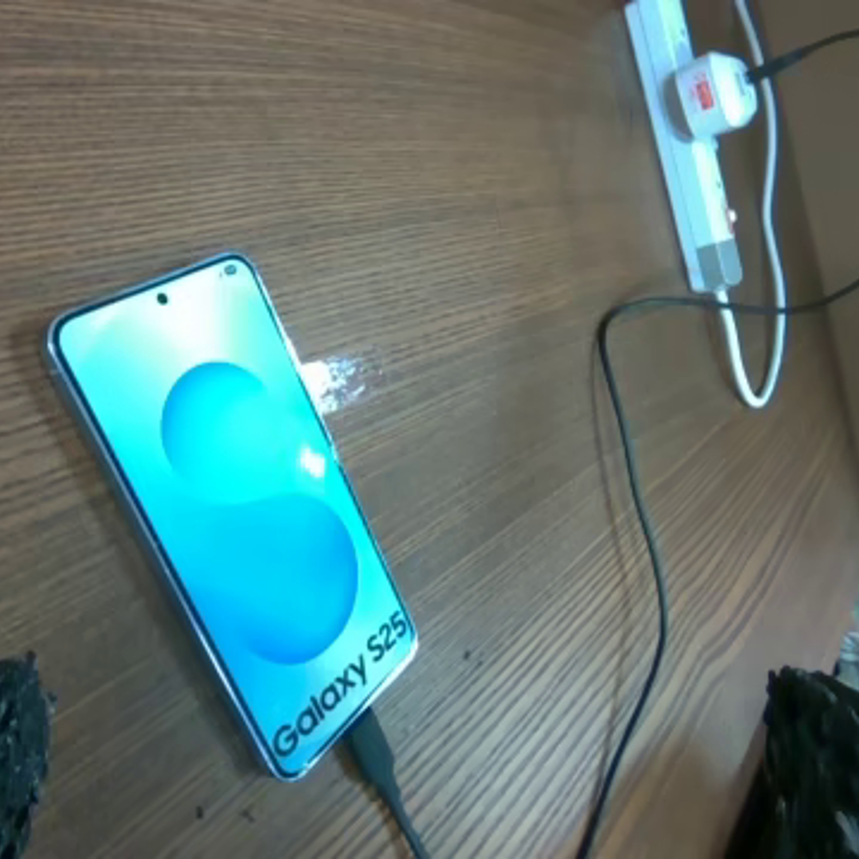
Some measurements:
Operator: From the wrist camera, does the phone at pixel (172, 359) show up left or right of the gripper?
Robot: Pretty sure it's left.
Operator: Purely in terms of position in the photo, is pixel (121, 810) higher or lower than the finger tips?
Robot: Pixel (121, 810) is lower in the photo.
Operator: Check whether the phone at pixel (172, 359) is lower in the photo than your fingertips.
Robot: No.
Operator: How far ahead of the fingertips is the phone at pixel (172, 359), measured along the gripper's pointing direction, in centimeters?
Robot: Estimated 13 centimeters.
